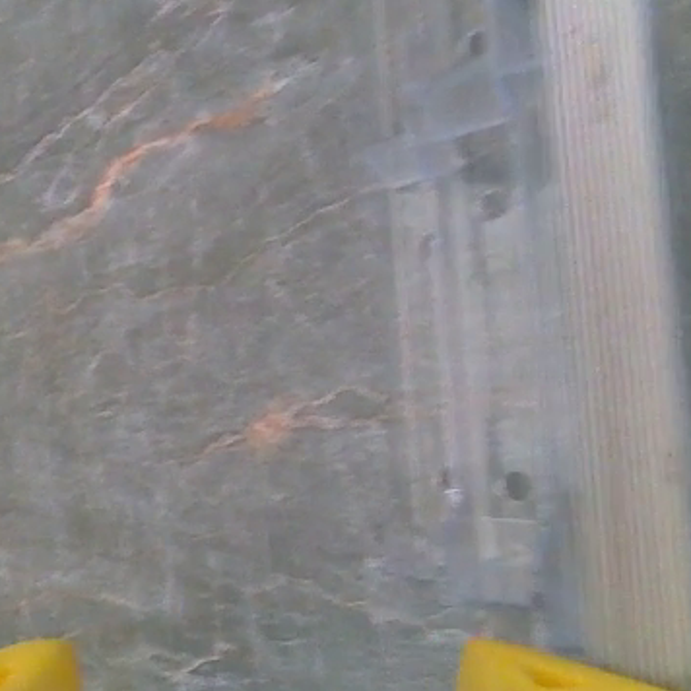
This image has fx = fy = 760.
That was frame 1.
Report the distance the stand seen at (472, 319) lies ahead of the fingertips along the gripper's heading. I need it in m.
Around 0.113 m forward.
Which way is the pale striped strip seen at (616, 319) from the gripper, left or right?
Right, judging by the image.
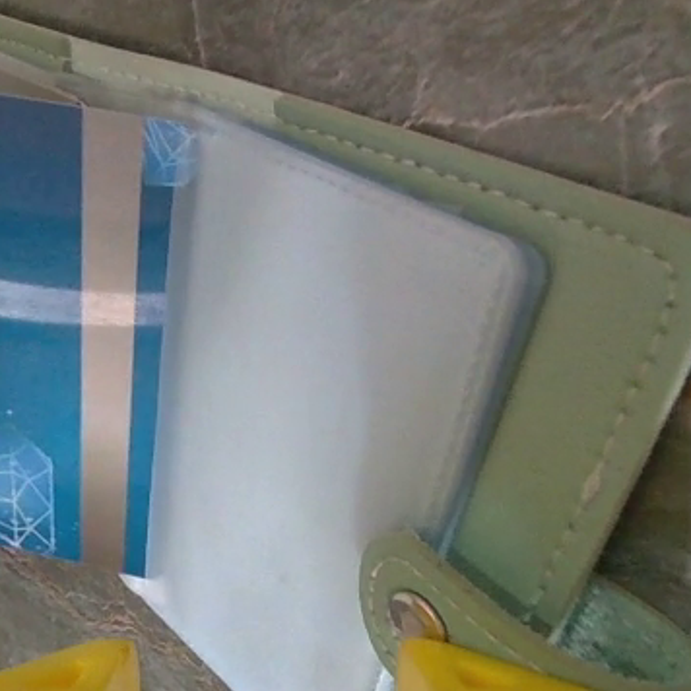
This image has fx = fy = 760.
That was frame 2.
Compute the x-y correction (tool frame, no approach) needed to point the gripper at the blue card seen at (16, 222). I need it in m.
Translate 0.038 m left and 0.045 m up.
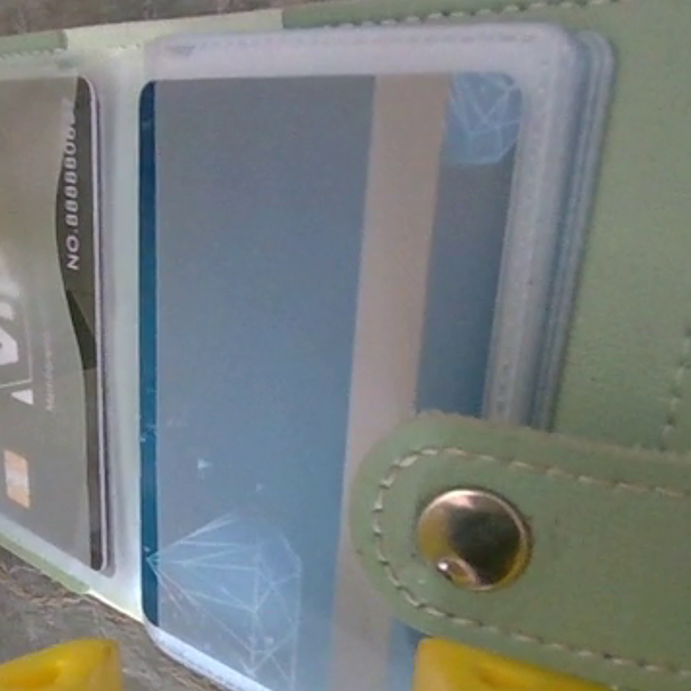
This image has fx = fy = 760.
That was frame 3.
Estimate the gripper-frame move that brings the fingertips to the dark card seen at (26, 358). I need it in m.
Roughly 0.045 m left, 0.016 m up and 0.061 m forward.
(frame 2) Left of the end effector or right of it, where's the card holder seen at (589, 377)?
I'm going with right.
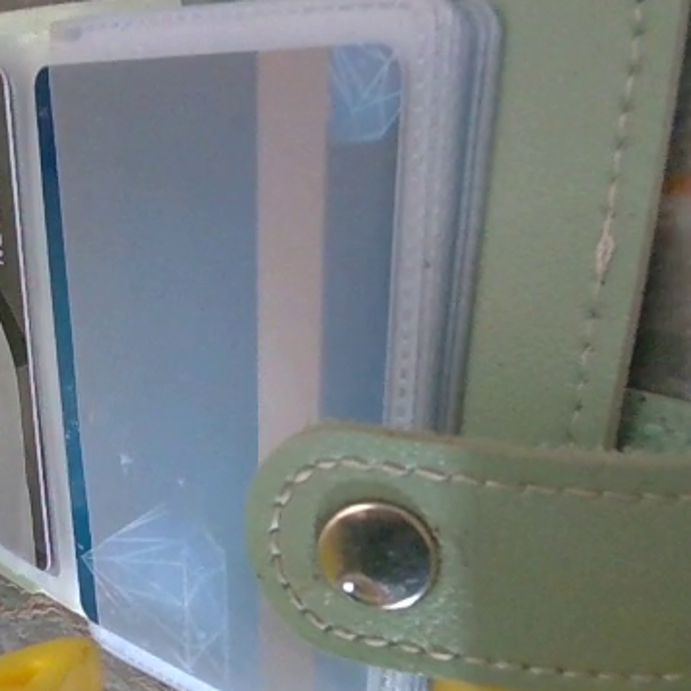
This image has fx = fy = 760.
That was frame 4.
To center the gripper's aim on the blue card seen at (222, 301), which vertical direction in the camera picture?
Up, toward the blue card seen at (222, 301).
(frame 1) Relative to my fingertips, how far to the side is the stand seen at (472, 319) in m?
0.052 m right or so.
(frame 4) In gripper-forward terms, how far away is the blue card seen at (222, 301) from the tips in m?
Close to 0.016 m.
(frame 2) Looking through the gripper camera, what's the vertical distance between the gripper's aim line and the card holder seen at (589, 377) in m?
0.038 m up.
